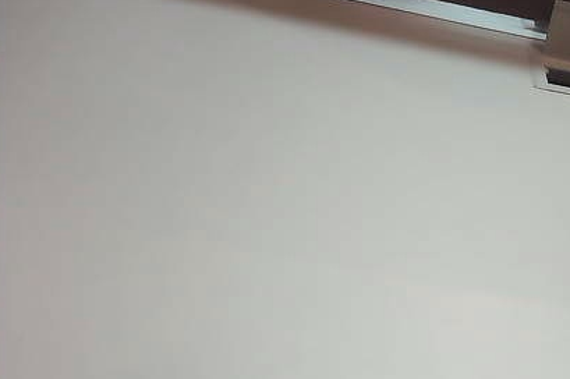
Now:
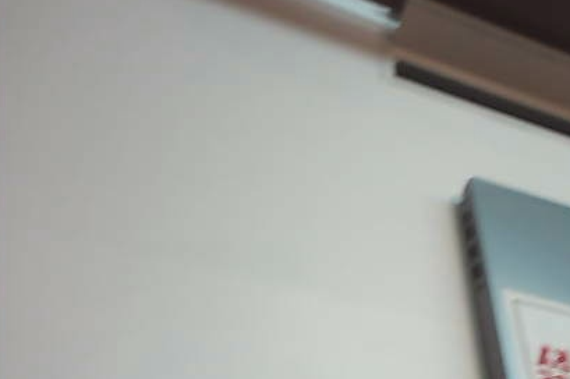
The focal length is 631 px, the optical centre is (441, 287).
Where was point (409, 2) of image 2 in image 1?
[554, 9]
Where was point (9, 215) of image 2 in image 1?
[216, 239]
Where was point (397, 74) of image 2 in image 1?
[550, 82]
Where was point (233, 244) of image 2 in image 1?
[412, 253]
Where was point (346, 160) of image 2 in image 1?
[510, 168]
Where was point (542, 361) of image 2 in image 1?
out of view
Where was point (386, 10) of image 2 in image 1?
[531, 23]
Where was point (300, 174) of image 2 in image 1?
[467, 185]
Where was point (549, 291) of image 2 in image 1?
out of view
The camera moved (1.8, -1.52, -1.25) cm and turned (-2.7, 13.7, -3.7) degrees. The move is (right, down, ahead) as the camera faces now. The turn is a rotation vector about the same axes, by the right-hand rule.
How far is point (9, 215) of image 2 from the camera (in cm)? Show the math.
In image 1: (216, 239)
Lens distortion: small
Corrected for the turn = (216, 239) rotated by (2.7, -13.7, 3.7) degrees = (30, 179)
Shift in y = 179 - 215 = -36 px
Pixels from centre = 179 - 287 = -108 px
Depth = (focal length * move down - pixels from centre * move ahead) / shift = (631 * (-1.52) - (-108) * (-1.25)) / (-36) = (-959.12 - 135) / (-36) = -1094.12 / (-36) = 30.4 cm
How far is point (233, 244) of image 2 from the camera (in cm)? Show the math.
In image 1: (412, 253)
Lens distortion: small
Corrected for the turn = (412, 253) rotated by (2.7, -13.7, 3.7) degrees = (259, 214)
Shift in y = 214 - 244 = -30 px
Pixels from centre = 214 - 287 = -73 px
Depth = (focal length * move down - pixels from centre * move ahead) / shift = (631 * (-1.52) - (-73) * (-1.25)) / (-30) = (-959.12 - 91.25) / (-30) = -1050.37 / (-30) = 35.0 cm
